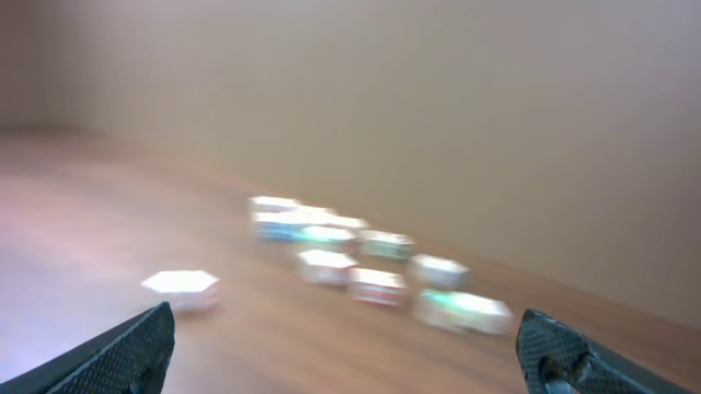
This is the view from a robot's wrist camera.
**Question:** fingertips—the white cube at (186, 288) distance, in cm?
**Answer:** 31.8 cm

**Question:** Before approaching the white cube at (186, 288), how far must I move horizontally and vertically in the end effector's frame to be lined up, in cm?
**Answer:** 16.5 cm left and 16.5 cm down

